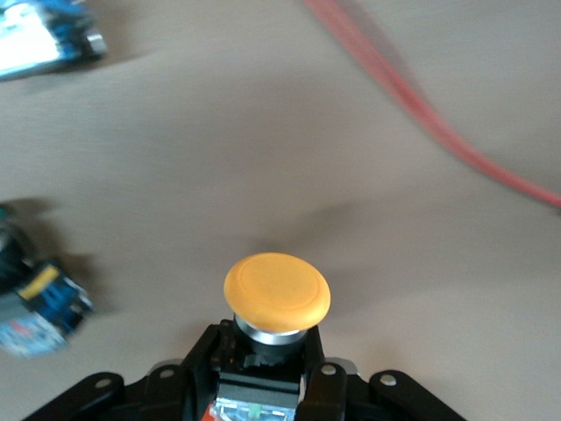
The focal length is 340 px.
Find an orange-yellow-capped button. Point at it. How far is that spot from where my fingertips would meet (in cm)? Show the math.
Where the fingertips would meet: at (261, 342), depth ≈ 16.4 cm
Orange-yellow-capped button: at (273, 289), depth ≈ 12.8 cm
Forward = object depth - fingertip depth = 12.8 - 16.4 = -3.6 cm
Right of the fingertips ≈ 0.7 cm
Down from the fingertips ≈ -3.4 cm
Total distance = √(forward² + right² + down²) = √((-3.6)² + 0.7² + (-3.4)²) = 5.0 cm
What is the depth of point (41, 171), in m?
0.164
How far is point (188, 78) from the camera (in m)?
0.140
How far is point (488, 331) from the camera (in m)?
0.191
